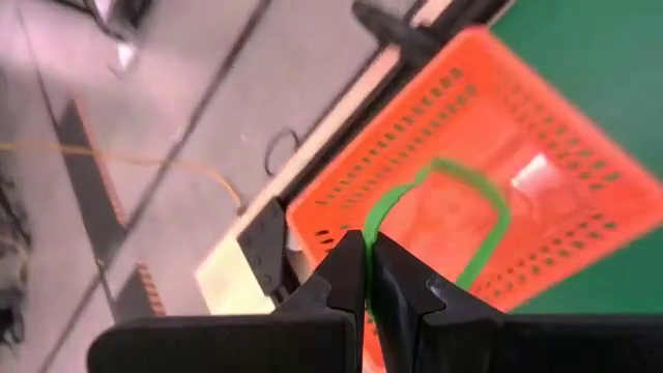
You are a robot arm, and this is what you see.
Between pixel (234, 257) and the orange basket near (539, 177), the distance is 26.5 cm.
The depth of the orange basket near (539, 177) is 18.4 cm.
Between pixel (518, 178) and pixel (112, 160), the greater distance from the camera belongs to pixel (112, 160).
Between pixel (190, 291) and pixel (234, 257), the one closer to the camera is pixel (234, 257).
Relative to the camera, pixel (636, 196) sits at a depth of 12.9 cm.
